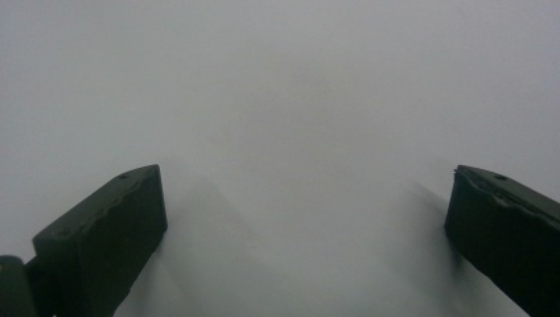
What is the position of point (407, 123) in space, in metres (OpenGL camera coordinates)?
(0.051, 0.014, -0.113)

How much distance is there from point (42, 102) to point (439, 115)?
0.532 ft

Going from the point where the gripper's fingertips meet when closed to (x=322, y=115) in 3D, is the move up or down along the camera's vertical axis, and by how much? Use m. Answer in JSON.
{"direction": "up", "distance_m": 0.024}

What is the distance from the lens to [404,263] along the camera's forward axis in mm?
90

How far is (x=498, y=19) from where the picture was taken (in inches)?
5.51

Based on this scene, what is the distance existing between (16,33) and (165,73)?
0.079 m

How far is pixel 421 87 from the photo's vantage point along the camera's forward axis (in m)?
0.121

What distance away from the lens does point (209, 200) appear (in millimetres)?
99

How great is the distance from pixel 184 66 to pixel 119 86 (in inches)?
1.11

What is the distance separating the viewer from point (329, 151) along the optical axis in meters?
0.108

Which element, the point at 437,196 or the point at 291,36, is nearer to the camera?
the point at 437,196

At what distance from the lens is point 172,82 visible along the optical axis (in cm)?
12.2

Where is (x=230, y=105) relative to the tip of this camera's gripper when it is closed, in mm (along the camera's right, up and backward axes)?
(-29, 28, -5)

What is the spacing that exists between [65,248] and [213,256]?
0.150 feet

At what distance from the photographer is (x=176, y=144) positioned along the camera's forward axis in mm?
109

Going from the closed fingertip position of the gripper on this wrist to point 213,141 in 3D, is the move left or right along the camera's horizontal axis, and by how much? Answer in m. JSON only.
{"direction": "left", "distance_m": 0.034}

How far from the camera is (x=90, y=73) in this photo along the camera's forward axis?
0.124 metres

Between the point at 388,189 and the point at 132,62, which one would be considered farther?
the point at 132,62

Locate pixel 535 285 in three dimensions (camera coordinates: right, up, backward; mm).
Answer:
(52, -26, -58)

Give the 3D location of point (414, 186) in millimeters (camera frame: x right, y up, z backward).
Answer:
(48, -10, -102)

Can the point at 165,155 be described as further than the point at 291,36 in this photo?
No

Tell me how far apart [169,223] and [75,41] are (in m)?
0.103

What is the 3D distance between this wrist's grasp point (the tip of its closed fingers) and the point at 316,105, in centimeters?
2.9

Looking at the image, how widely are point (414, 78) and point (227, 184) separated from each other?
0.091 metres

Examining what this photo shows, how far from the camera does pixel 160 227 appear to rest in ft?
0.298
